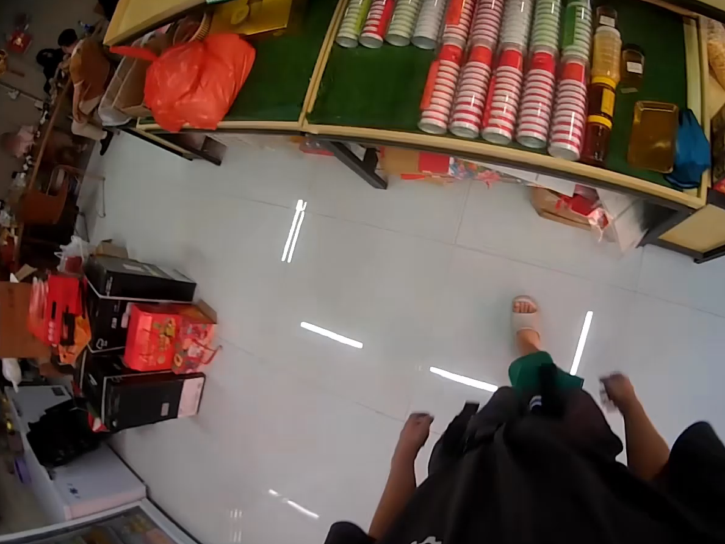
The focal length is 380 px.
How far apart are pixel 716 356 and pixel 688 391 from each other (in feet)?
0.719

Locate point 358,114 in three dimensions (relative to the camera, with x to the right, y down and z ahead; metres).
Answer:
(-0.023, -0.472, 1.062)

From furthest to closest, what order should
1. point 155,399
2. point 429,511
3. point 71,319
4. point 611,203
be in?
point 155,399 > point 71,319 > point 611,203 > point 429,511

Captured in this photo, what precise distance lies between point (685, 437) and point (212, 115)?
5.293 ft

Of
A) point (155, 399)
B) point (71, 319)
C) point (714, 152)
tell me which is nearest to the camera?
point (714, 152)

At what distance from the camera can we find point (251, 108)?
1.240 meters

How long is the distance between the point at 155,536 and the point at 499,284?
2.709 m

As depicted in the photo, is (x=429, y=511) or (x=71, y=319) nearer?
(x=429, y=511)

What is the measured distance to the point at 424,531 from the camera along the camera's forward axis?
0.949ft

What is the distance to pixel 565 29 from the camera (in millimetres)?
751

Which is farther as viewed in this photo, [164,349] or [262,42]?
[164,349]

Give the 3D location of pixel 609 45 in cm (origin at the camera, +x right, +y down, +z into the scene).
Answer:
(63.5, -61.4, 70.4)

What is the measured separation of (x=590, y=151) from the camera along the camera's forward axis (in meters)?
0.759

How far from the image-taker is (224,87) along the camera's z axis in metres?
1.231

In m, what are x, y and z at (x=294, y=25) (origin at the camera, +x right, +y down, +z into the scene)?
(-0.286, -0.913, 1.177)

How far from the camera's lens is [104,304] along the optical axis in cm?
159.5

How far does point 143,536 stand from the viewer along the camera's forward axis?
5.844 feet

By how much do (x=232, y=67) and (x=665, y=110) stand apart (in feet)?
4.741

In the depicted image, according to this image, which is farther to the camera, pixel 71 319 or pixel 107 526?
pixel 107 526

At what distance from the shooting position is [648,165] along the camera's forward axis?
690mm

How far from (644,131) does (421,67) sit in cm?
66.8

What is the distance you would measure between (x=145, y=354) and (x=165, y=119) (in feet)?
3.744

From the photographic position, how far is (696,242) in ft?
3.299
